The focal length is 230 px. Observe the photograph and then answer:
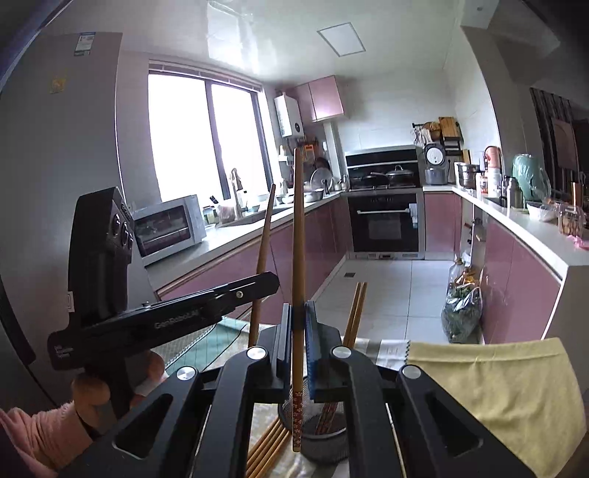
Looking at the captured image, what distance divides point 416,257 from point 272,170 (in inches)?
73.89

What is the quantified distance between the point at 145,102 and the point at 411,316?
2.346 meters

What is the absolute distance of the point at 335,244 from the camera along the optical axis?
2.302 m

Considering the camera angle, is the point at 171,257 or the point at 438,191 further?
the point at 438,191

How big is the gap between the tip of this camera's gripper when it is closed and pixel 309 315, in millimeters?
24

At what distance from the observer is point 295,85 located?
2.317 metres

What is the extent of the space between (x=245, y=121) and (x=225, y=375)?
8.382 ft

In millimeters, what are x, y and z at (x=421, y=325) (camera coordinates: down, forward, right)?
(481, 1313, 851)

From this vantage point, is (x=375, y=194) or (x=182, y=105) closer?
(x=182, y=105)

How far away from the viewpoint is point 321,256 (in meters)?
1.977

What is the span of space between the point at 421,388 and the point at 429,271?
229.1cm

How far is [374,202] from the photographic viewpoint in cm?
224.7

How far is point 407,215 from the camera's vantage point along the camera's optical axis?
2.124 metres

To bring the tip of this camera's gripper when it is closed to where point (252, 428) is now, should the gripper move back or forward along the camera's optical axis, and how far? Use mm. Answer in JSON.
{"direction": "forward", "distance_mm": 119}

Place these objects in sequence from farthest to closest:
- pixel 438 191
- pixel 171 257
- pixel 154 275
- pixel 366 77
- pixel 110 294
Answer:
pixel 366 77, pixel 438 191, pixel 171 257, pixel 154 275, pixel 110 294

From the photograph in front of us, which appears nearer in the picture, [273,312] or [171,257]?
[171,257]

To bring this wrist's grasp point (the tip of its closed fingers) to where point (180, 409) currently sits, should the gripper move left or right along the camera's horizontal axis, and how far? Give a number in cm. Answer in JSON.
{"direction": "left", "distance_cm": 3.5}

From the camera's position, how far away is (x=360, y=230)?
2.435 m

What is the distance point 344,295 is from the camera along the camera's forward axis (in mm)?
1923

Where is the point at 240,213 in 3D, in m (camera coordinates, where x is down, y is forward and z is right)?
(-0.330, 1.733, -0.439)

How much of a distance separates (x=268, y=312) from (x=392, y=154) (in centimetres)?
224.4

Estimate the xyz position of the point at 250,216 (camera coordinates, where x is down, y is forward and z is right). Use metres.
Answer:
(-0.318, 1.794, -0.370)

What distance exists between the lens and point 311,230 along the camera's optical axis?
5.930ft

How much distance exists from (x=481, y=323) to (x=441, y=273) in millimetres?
969

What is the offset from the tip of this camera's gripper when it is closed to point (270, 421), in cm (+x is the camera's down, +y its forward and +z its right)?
(20.1, 12.8, -3.7)

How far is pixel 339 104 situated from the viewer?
7.283ft

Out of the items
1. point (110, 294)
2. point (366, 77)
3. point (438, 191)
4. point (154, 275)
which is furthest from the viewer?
point (366, 77)
